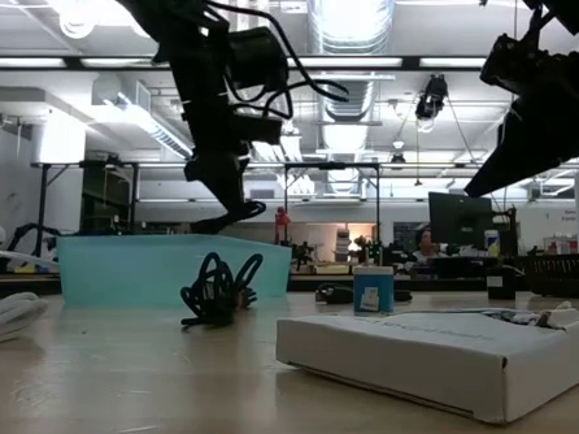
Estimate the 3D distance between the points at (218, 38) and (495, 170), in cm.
35.7
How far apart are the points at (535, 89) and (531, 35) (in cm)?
7.4
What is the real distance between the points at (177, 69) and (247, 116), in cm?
9.2
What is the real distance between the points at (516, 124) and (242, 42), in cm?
34.0
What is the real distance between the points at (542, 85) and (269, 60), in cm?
33.5
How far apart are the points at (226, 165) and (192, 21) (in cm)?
17.0
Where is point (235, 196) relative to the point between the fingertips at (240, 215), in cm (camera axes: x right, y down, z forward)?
-0.2, -2.3, -2.2
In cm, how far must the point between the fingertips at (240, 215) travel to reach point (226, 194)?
3.9
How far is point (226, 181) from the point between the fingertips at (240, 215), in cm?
5.3
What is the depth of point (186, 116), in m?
0.499
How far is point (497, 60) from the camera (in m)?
0.361
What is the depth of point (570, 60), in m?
0.347
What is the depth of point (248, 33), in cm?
52.8
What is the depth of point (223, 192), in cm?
54.3
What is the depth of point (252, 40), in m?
0.515
